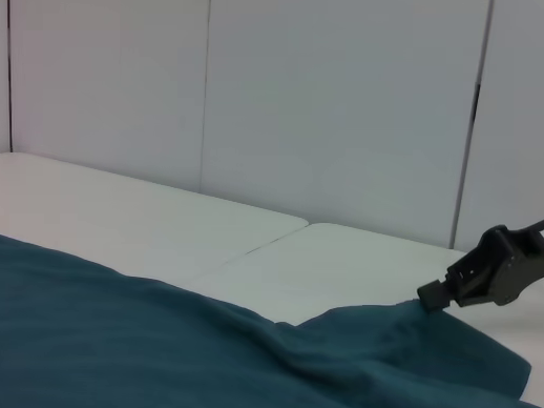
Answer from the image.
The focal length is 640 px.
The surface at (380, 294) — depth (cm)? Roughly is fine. Approximately 63 centimeters
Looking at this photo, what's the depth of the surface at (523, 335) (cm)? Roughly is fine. Approximately 56 centimeters
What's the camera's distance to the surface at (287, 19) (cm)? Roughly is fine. Approximately 86 centimeters
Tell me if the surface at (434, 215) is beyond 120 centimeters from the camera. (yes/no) No
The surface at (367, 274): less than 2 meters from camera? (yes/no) Yes
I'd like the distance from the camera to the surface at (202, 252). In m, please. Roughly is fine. Approximately 0.70 meters
